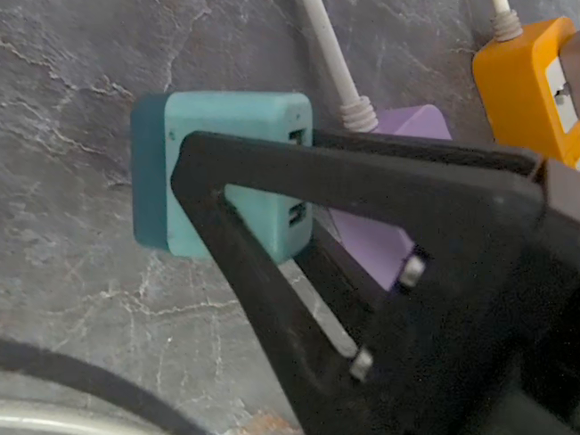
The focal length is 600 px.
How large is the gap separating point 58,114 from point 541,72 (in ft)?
0.778

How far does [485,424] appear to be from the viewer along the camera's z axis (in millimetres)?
105

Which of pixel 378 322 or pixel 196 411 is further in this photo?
pixel 196 411

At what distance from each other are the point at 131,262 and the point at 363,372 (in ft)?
0.317

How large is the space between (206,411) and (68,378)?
0.055m

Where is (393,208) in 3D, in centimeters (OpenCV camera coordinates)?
(1.9, -0.2, 12.1)

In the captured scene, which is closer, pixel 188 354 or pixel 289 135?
pixel 289 135

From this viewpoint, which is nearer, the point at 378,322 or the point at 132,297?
the point at 378,322

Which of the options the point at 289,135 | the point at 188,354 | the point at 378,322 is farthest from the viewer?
the point at 188,354

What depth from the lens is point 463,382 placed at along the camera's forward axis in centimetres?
11.7

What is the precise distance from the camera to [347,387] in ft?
0.427

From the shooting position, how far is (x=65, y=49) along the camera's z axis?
0.588 ft

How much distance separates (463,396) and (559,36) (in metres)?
0.258

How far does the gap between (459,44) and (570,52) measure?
0.169 feet

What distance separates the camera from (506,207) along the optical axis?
110 millimetres

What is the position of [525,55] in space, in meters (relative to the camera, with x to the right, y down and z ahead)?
(0.111, -0.075, 0.310)

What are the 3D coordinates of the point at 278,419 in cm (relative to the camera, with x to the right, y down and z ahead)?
(-0.7, 7.1, 24.2)

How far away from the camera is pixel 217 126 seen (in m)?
0.156

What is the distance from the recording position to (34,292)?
0.573 ft

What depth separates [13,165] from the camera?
0.169m

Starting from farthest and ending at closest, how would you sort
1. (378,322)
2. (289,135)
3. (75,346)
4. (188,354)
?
(188,354)
(75,346)
(289,135)
(378,322)

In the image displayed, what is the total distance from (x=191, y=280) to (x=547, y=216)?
131 millimetres

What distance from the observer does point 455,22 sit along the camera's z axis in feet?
1.053
